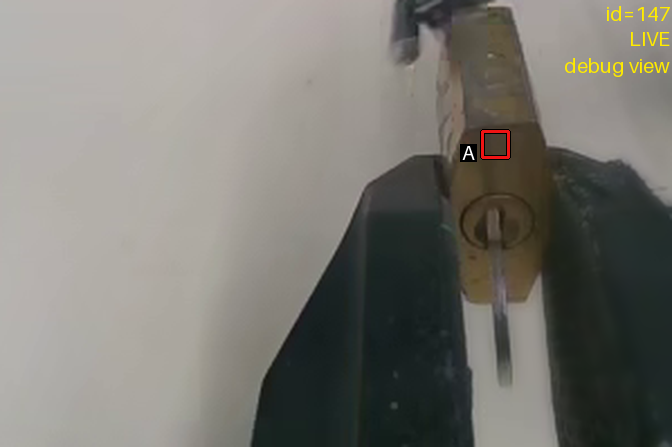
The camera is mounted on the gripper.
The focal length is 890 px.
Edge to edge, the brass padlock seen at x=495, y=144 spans 1 cm.
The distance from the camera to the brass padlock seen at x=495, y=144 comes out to 9 cm.
